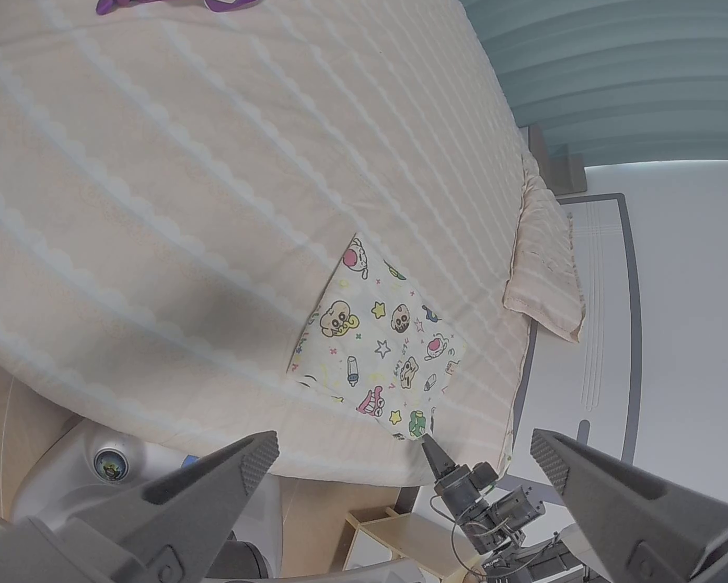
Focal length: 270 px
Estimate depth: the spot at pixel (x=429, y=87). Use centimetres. The depth is 51.1 centimetres.
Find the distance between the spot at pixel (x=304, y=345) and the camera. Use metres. Its depth is about 0.301 metres.
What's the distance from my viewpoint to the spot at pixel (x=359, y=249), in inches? The camera is 14.1 inches from the spot at pixel (x=359, y=249).
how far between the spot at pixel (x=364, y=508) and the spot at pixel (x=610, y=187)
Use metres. My estimate is 2.023 metres.
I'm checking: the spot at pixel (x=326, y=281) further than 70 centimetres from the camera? No.
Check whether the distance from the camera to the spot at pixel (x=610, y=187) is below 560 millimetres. No.
